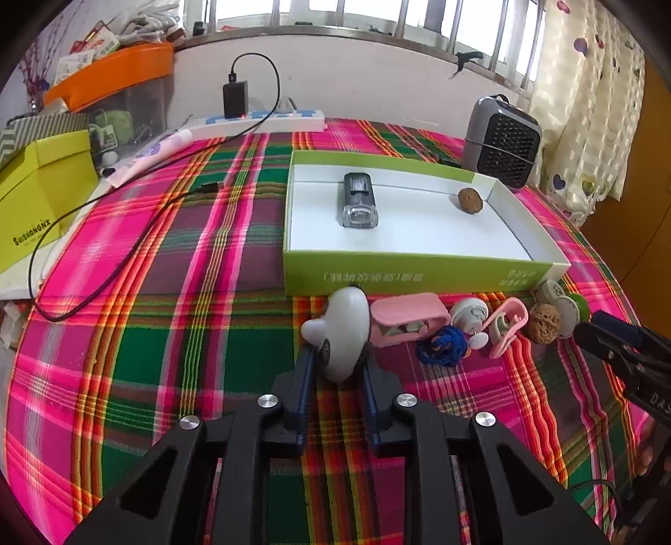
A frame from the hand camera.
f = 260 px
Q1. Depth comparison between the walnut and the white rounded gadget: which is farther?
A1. walnut

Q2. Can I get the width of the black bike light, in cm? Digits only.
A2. 2.4

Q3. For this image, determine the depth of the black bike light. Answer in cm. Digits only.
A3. 18.7

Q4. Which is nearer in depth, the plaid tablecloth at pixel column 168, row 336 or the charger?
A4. plaid tablecloth

